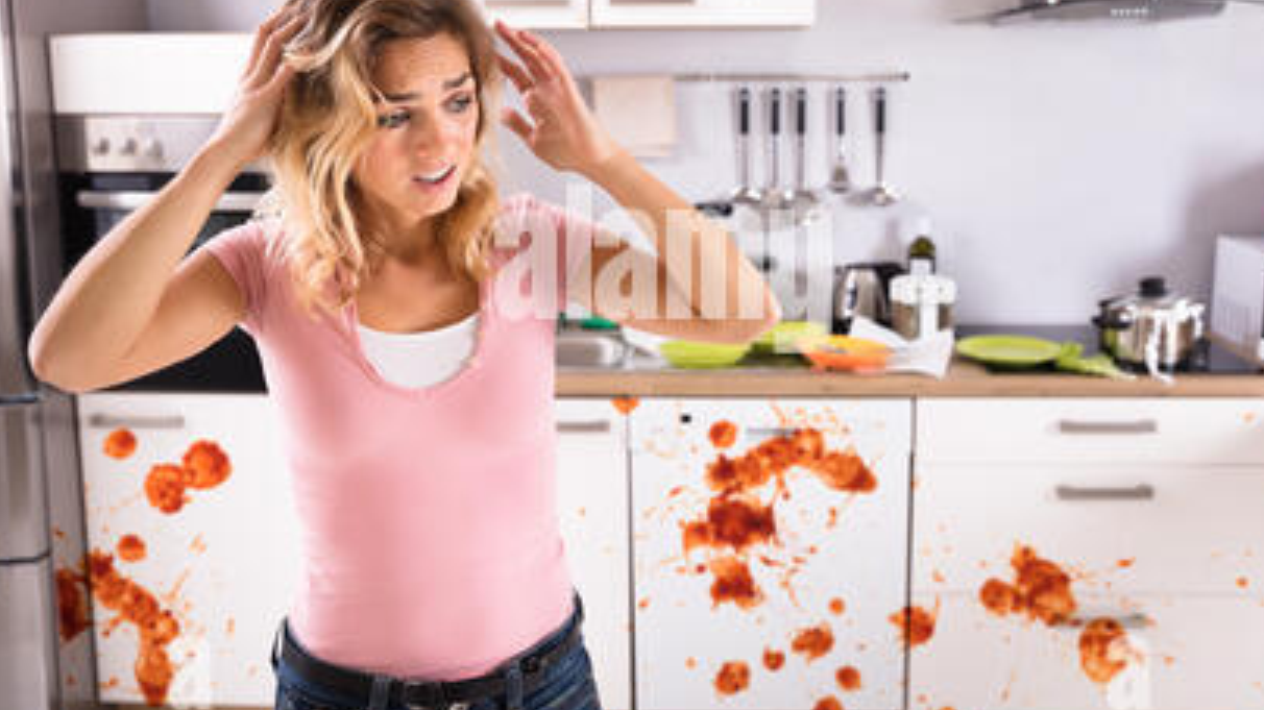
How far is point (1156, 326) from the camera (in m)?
2.375
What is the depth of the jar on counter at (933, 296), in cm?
263.1
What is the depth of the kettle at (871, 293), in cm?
275.6
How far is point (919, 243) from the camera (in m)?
2.780
